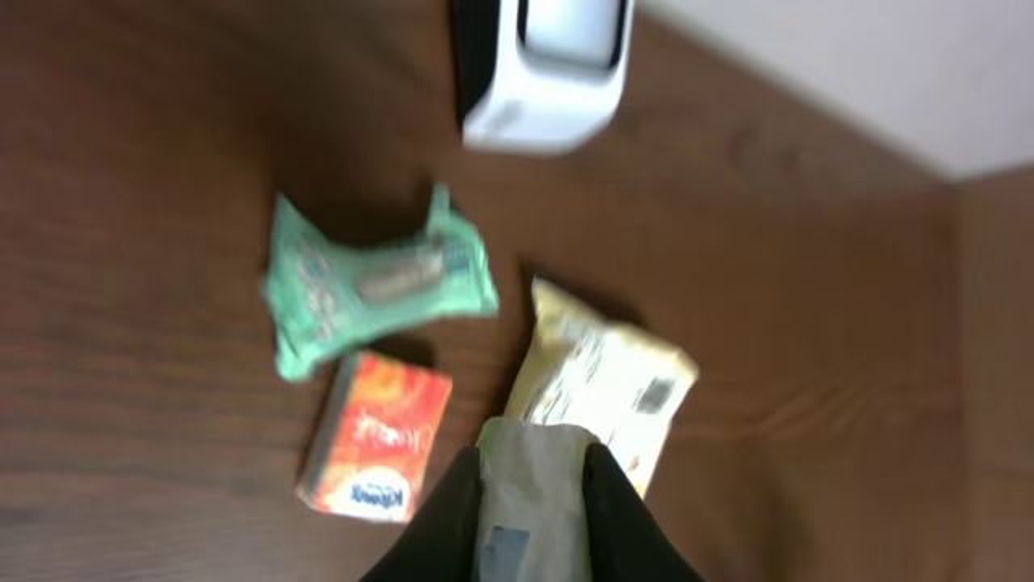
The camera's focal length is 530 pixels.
The camera is staying still. Which way should the orange packet at <361, 482> move so it's centred from side to side in the photo?
Options: right | left
=> right
To reach the barcode, which vertical direction in the picture must the teal packet at <346, 293> travel?
Options: up | down
=> down
Where the teal packet at <346, 293> is the reference, is the barcode right or left of it in the photo?
Options: left | right
=> right
Tell me if the teal packet at <346, 293> is up or down from the orange packet at <361, 482> in this photo.
Options: up | down
=> up
Is the orange packet at <361, 482> narrow enough to fit between gripper fingers that open to 2.7 cm?
Options: No | Yes
=> No
